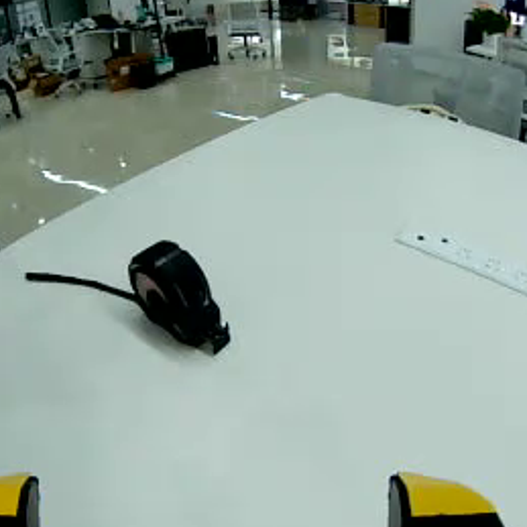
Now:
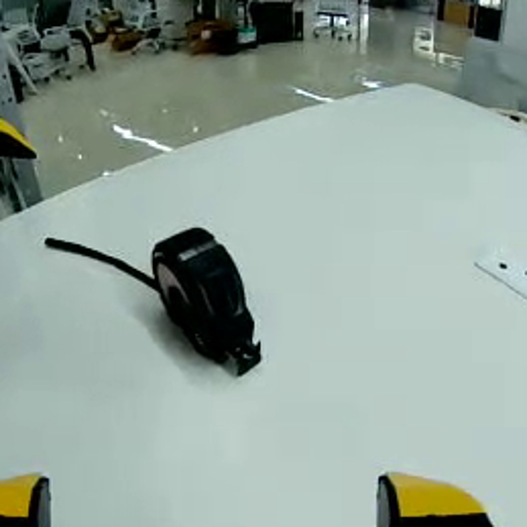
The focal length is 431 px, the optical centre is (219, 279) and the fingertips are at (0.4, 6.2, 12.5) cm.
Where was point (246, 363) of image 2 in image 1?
[219, 343]
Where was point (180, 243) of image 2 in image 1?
[152, 254]
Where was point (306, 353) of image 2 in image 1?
[272, 337]
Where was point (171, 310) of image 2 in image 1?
[151, 311]
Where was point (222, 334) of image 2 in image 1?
[197, 322]
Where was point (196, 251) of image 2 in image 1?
[166, 258]
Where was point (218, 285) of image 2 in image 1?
[189, 283]
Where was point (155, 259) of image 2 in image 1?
[132, 271]
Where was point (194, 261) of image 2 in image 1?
[166, 266]
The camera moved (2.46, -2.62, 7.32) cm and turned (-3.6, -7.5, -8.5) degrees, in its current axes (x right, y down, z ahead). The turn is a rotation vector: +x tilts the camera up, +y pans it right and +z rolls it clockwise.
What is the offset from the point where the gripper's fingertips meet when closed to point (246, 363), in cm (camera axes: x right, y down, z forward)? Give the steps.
Same point in image 1: (219, 343)
Lens distortion: small
With the camera's turn undone = (219, 343) rotated by (3.6, 7.5, 8.5) degrees = (268, 319)
Shift in y = 319 − 363 = -44 px
Pixels from centre = 319 − 279 = 40 px
Depth = (focal length × move down − pixels from centre × move ahead) / shift = (431 × (-2.62) − 40 × 7.32) / (-44) = (-1129.22 − 292.8) / (-44) = -1422.02 / (-44) = 32.3 cm
Right of the camera = (x − centre x) × depth / focal length = (246 − 219) × 32.3 / 431 = 2.0 cm
Down from the camera = (y − centre y) × depth / focal length = (363 − 279) × 32.3 / 431 = 6.3 cm
From the fingertips = (right, down, depth) − fingertips = (2.0, 6.3, 32.3) − (0.4, 6.2, 12.5) = (1.6, 0.1, 19.8) cm
Between the fingers? no
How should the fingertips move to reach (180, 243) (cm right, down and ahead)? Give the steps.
Same point in image 1: (152, 254)
Lens distortion: small
With the camera's turn undone = (152, 254) rotated by (3.6, 7.5, 8.5) degrees = (215, 222)
Shift in x = 215 − 180 = 35 px
Pixels from centre = 215 − 219 = -4 px
Depth = (focal length × move right − pixels from centre × move ahead) / shift = (431 × 2.46 − (-4) × 7.32) / 35 = (1060.26 − (-29.28)) / 35 = 1089.54 / 35 = 31.1 cm
Right of the camera = (x − centre x) × depth / focal length = (180 − 219) × 31.1 / 431 = -2.8 cm
Down from the camera = (y − centre y) × depth / focal length = (243 − 279) × 31.1 / 431 = -2.6 cm
From the fingertips = (right, down, depth) − fingertips = (-2.8, -2.6, 31.1) − (0.4, 6.2, 12.5) = (-3.2, -8.8, 18.6) cm
Between the fingers? no
